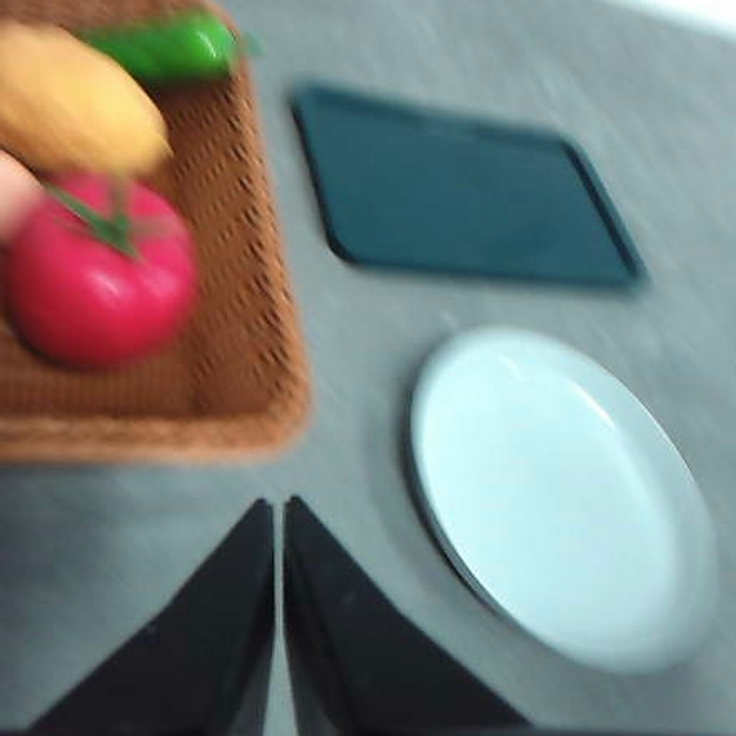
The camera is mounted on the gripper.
Question: depth of the green chili pepper
Answer: The depth is 39.9 cm.

Question: What's the left-right separation from the fingertips to the green chili pepper?
Answer: My estimate is 6.5 cm left.

Question: how far to the orange round fruit from the fingertips
Answer: roughly 28.1 cm

Question: What's the horizontal offset of the glossy red tomato from the tool tip in this view?
Answer: About 6.8 cm left.

Question: Is the gripper currently to the right of the white plate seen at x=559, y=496, so that it must move left? Answer yes or no.
Answer: no

Question: Which way should the end effector shift to line up with the woven brown basket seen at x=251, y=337, left or right?
Answer: Left, no doubt.

